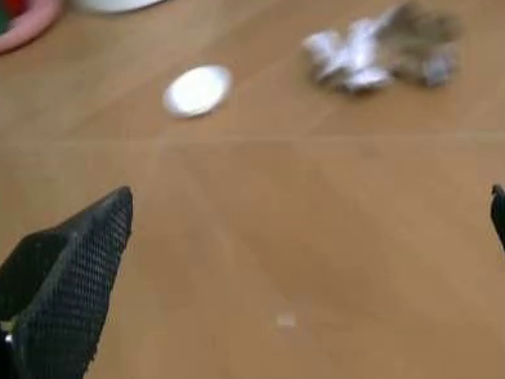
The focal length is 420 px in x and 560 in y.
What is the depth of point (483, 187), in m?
0.48
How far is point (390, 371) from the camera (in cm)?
38.2
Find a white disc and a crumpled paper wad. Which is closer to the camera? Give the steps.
White disc: pixel (199, 89), depth ≈ 67.2 cm
Crumpled paper wad: pixel (381, 48), depth ≈ 60.7 cm
Depths: 60.7 < 67.2
Answer: crumpled paper wad
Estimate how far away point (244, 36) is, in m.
0.77
